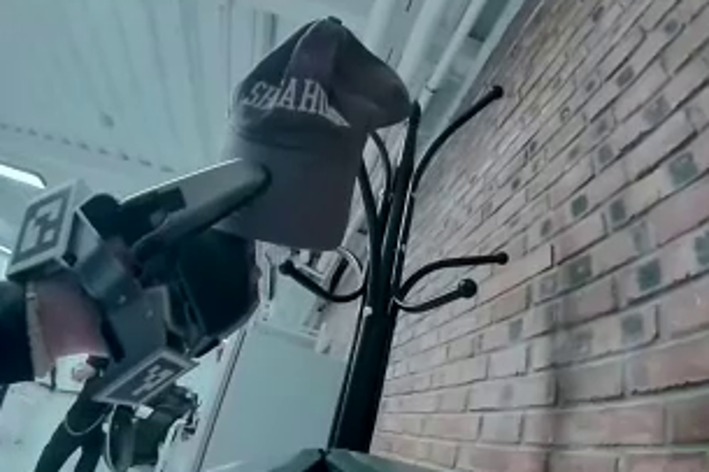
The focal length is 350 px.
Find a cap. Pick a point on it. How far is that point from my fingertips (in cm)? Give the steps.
Where the fingertips would meet: at (305, 433), depth ≈ 10.7 cm
Cap: at (308, 126), depth ≈ 25.2 cm
Forward = object depth - fingertip depth = 25.2 - 10.7 = 14.5 cm
Right of the fingertips ≈ -0.7 cm
Down from the fingertips ≈ -15.9 cm
Distance = √(forward² + right² + down²) = √(14.5² + (-0.7)² + (-15.9)²) = 21.5 cm
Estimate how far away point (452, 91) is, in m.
1.466
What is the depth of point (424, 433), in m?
0.803
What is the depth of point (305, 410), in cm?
139.9
